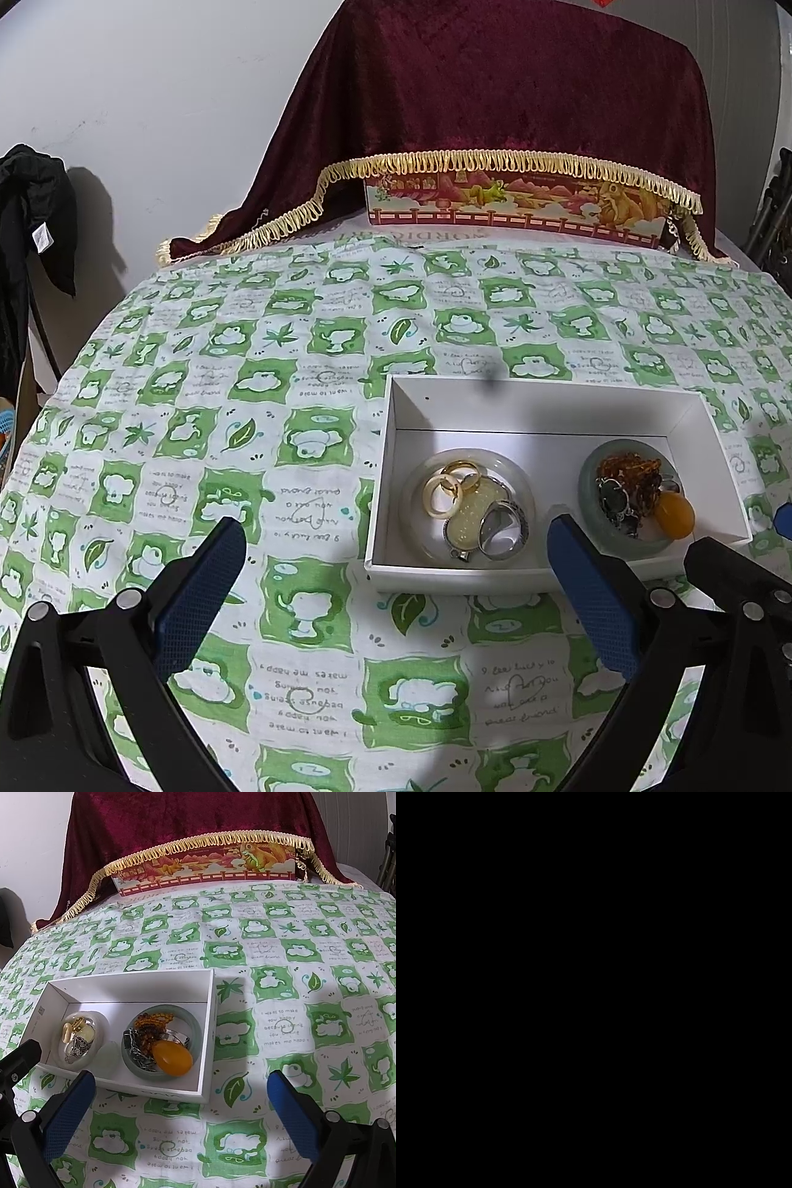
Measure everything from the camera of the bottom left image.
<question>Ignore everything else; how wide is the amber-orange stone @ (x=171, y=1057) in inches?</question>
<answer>It's about 1.3 inches across.</answer>
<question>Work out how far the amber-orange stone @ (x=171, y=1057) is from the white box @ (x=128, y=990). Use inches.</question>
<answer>Somewhere around 3.3 inches.</answer>
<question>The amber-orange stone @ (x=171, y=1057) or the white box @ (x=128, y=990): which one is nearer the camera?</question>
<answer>The amber-orange stone.</answer>
